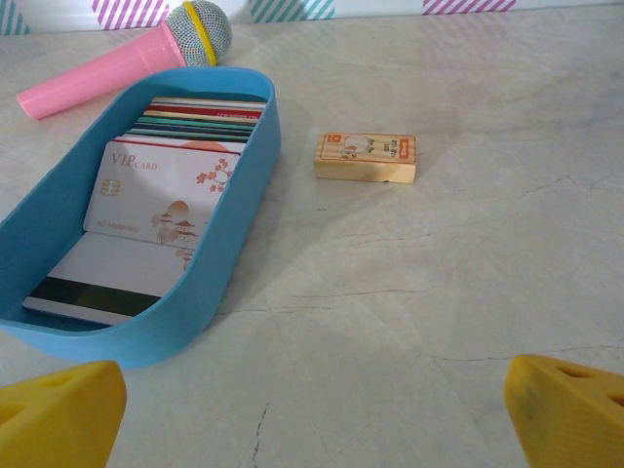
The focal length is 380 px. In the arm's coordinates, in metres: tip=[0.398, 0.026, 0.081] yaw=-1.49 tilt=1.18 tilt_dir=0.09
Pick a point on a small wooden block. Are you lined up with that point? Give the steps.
Small wooden block: at (347, 156)
Going straight down, the gripper lands at: (320, 449)
Error right in the picture ~ 0.021 m
Error up in the picture ~ 0.156 m
Picture right, in the arm's axes = (cos(yaw), sin(yaw)) = (cos(-1.49), sin(-1.49)) = (0.081, -0.997)
Picture up, in the arm's axes = (-sin(yaw), cos(yaw)) = (0.997, 0.081)
Move = error right * picture right + error up * picture up = 0.021 * (0.081, -0.997) + 0.156 * (0.997, 0.081) = (0.157, -0.008) m
Goal = tip + move = (0.398, 0.026) + (0.157, -0.008) = (0.555, 0.018) m
Distance to move = sqrt(0.157**2 + (-0.008)**2) = 0.157 m
Lined up (within 0.02 m)? 0.157 >= 0.02, so no
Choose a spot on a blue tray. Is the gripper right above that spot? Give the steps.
Blue tray: at (42, 228)
Going straight down, the gripper lands at: (320, 449)
Error right in the picture ~ -0.139 m
Error up in the picture ~ 0.096 m
Picture right, in the arm's axes = (cos(yaw), sin(yaw)) = (cos(-1.49), sin(-1.49)) = (0.081, -0.997)
Picture up, in the arm's axes = (-sin(yaw), cos(yaw)) = (0.997, 0.081)
Move = error right * picture right + error up * picture up = -0.139 * (0.081, -0.997) + 0.096 * (0.997, 0.081) = (0.084, 0.146) m
Goal = tip + move = (0.398, 0.026) + (0.084, 0.146) = (0.482, 0.172) m
Distance to move = sqrt(0.084**2 + 0.146**2) = 0.168 m
Lined up (within 0.02 m)? 0.168 >= 0.02, so no
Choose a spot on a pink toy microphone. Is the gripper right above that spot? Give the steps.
Pink toy microphone: at (193, 36)
Going straight down, the gripper lands at: (320, 449)
Error right in the picture ~ -0.096 m
Error up in the picture ~ 0.293 m
Picture right, in the arm's axes = (cos(yaw), sin(yaw)) = (cos(-1.49), sin(-1.49)) = (0.081, -0.997)
Picture up, in the arm's axes = (-sin(yaw), cos(yaw)) = (0.997, 0.081)
Move = error right * picture right + error up * picture up = -0.096 * (0.081, -0.997) + 0.293 * (0.997, 0.081) = (0.284, 0.119) m
Goal = tip + move = (0.398, 0.026) + (0.284, 0.119) = (0.682, 0.145) m
Distance to move = sqrt(0.284**2 + 0.119**2) = 0.308 m
Lined up (within 0.02 m)? 0.308 >= 0.02, so no
